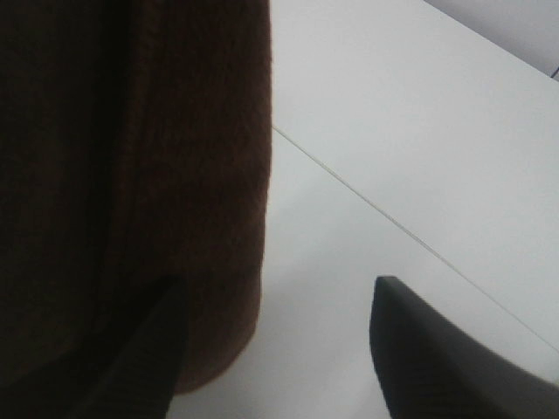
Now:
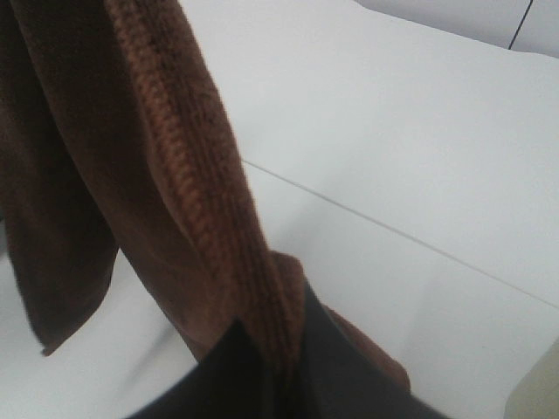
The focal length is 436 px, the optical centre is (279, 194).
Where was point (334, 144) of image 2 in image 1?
[370, 129]
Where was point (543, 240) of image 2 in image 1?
[557, 280]
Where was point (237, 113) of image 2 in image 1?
[277, 72]
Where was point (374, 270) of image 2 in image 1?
[383, 267]
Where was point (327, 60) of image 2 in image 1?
[380, 41]
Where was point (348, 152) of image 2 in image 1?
[381, 141]
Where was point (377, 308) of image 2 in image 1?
hidden
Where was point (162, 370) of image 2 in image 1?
hidden
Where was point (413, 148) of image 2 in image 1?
[448, 154]
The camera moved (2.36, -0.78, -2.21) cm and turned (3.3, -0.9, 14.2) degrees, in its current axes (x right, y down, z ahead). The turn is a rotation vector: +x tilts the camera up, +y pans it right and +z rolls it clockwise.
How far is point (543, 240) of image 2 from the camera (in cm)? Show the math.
In image 1: (557, 280)
Lens distortion: small
Without the rotation = (557, 280) rotated by (-3.3, 0.9, -14.2) degrees = (585, 234)
Disparity in x = 585 - 543 = 42 px
Pixels from centre = 585 - 279 = 306 px
Depth = (focal length * move right - pixels from centre * move ahead) / disparity = (436 * 2.36 - 306 * (-2.21)) / 42 = (1028.96 - (-676.26)) / 42 = 1705.22 / 42 = 40.6 cm
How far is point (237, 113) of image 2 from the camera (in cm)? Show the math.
In image 1: (277, 72)
Lens distortion: small
Without the rotation = (277, 72) rotated by (-3.3, 0.9, -14.2) degrees = (257, 102)
Disparity in x = 257 - 237 = 20 px
Pixels from centre = 257 - 279 = -22 px
Depth = (focal length * move right - pixels from centre * move ahead) / disparity = (436 * 2.36 - (-22) * (-2.21)) / 20 = (1028.96 - 48.62) / 20 = 980.34 / 20 = 49.0 cm
